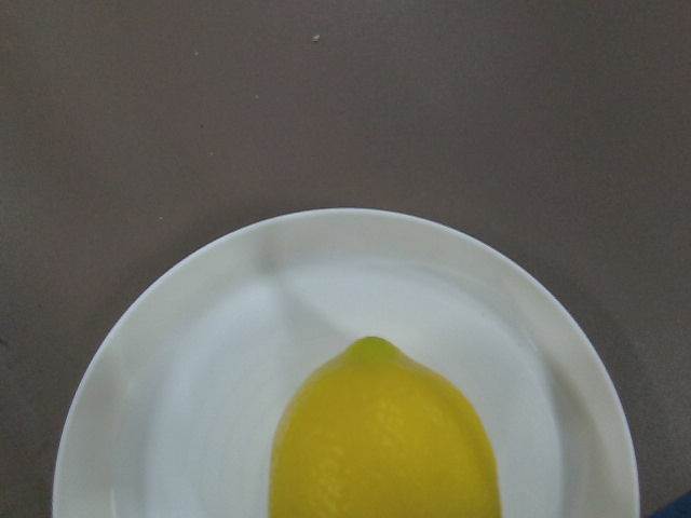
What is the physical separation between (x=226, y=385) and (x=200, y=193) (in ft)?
0.24

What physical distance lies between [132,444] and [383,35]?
17.1cm

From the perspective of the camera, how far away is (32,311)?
190mm

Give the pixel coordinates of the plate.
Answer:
[217,325]

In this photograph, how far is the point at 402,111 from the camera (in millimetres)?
200

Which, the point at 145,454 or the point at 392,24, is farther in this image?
the point at 392,24

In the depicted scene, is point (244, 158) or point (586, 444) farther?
point (244, 158)

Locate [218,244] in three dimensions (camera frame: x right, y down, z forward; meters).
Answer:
(-0.056, -0.005, 0.171)

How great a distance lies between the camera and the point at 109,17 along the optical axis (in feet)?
0.67

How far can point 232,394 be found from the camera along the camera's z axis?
6.92 inches

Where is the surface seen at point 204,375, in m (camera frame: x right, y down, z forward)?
(-0.063, 0.039, 0.176)

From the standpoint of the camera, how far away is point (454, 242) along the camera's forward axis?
0.17m

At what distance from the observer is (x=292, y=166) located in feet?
0.65

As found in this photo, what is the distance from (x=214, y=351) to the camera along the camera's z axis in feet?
0.58

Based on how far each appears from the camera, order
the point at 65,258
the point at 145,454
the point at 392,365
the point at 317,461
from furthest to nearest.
the point at 65,258 → the point at 145,454 → the point at 392,365 → the point at 317,461

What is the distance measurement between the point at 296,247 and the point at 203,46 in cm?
9.2

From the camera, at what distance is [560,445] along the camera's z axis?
17.2 centimetres

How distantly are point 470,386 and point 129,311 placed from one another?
0.368 feet

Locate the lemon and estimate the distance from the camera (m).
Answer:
(383,442), 0.128 m
